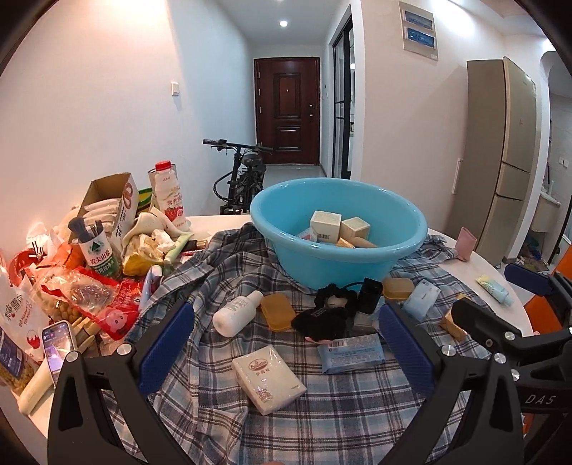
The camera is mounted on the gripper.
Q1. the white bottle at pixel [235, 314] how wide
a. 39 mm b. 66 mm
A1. a

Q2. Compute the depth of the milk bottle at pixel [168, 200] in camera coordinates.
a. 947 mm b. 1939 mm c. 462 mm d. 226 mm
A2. c

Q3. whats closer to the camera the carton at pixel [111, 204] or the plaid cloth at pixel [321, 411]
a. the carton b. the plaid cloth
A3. b

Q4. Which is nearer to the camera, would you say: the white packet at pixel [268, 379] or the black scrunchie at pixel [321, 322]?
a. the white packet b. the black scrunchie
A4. a

